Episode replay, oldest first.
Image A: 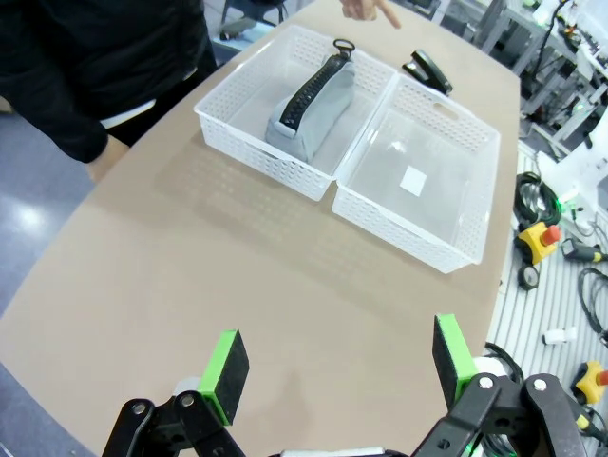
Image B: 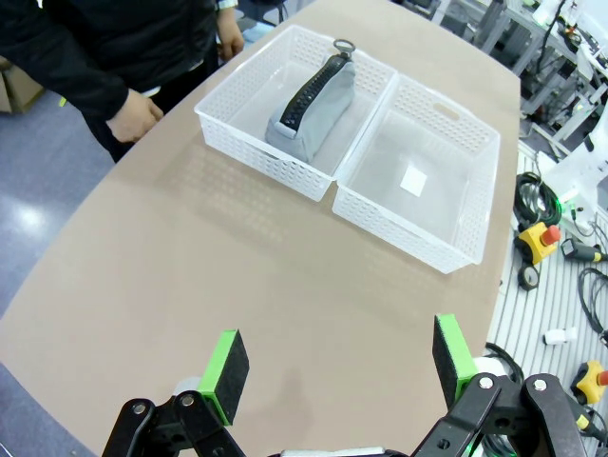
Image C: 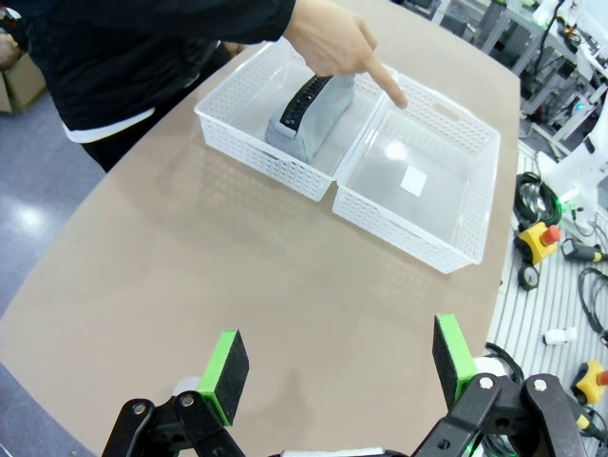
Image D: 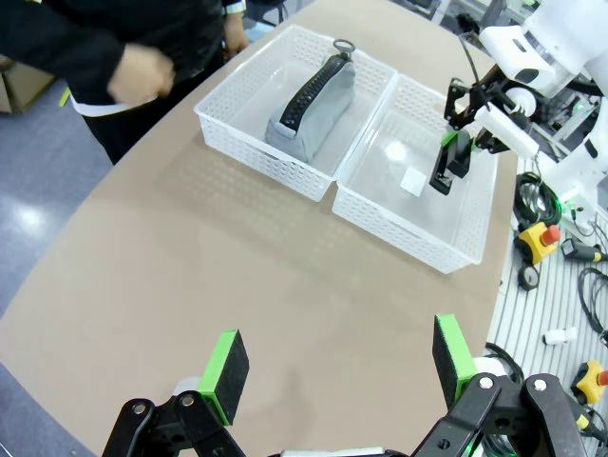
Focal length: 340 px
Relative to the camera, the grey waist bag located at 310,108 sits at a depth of 459 millimeters.
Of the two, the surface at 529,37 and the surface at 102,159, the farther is the surface at 102,159.
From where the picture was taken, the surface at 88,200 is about 422 millimeters away.
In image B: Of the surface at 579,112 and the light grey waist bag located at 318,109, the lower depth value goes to the light grey waist bag located at 318,109.
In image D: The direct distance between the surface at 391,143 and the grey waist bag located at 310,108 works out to 176 millimeters.
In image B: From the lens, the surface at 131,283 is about 388 millimeters away.
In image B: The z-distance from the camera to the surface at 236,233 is 443 millimeters.
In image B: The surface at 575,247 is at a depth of 689 millimeters.
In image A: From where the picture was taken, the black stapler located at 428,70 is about 639 millimeters away.
